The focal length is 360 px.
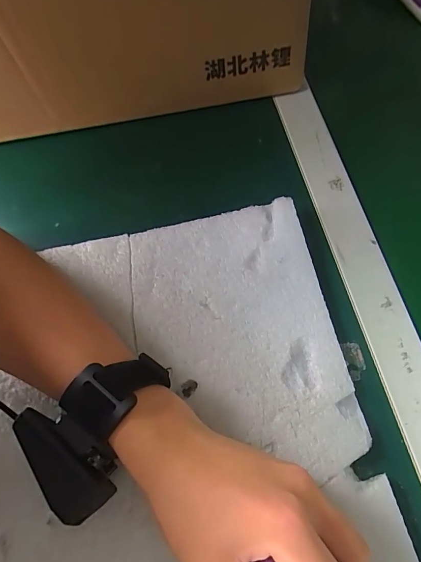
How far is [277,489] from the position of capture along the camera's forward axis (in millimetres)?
153

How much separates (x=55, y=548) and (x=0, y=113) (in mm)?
349

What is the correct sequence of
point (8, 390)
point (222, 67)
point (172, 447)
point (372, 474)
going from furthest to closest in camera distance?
point (222, 67) > point (8, 390) > point (372, 474) > point (172, 447)

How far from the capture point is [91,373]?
0.200 m

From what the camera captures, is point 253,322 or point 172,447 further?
point 253,322

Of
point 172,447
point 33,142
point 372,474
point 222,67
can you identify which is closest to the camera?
point 172,447

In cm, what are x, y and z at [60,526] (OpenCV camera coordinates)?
(-9.2, 15.5, 21.6)

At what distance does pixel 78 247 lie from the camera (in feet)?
1.032

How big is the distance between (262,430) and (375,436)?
0.081 meters

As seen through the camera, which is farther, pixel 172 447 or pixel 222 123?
pixel 222 123

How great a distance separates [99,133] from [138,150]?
1.61 inches

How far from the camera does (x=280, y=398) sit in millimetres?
237

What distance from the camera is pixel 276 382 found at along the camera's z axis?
0.798 ft

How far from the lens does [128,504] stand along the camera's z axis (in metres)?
0.216

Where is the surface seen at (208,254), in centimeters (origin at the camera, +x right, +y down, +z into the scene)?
(0.2, -1.7, 29.4)

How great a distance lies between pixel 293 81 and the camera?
1.249 feet

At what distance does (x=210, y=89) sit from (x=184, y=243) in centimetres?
17.1

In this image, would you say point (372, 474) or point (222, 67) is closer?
point (372, 474)

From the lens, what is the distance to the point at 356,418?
22.5 centimetres

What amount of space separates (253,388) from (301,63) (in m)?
0.312

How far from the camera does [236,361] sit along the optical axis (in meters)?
0.254

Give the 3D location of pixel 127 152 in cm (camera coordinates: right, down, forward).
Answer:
(-7.4, -11.7, 38.2)
